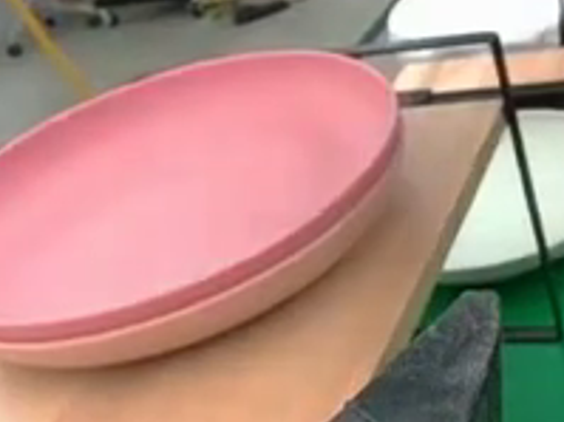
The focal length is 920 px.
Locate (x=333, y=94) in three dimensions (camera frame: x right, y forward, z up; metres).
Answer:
(0.023, 0.390, 0.049)

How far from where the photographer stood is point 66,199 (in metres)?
0.410

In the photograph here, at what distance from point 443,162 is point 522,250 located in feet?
0.580

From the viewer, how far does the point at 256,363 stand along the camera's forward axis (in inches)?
12.56

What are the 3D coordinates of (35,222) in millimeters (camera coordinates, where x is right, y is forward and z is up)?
(-97, 403, -4)

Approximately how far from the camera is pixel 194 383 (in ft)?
1.059

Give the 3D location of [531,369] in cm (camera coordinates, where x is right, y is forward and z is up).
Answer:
(13.2, 47.2, -8.4)

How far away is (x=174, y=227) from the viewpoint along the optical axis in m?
0.387

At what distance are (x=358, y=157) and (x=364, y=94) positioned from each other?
0.026 m

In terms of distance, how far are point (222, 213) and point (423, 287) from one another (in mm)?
96

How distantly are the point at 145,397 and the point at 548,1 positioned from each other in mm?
1253

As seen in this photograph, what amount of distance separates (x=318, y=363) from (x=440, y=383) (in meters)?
0.232

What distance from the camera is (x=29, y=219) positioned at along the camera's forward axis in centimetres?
40.4

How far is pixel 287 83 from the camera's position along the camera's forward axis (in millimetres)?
408

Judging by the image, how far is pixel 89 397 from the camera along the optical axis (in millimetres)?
336

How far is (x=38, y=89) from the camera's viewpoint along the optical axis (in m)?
3.758

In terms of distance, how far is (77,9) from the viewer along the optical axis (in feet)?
14.409

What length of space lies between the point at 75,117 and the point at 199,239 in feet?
0.328
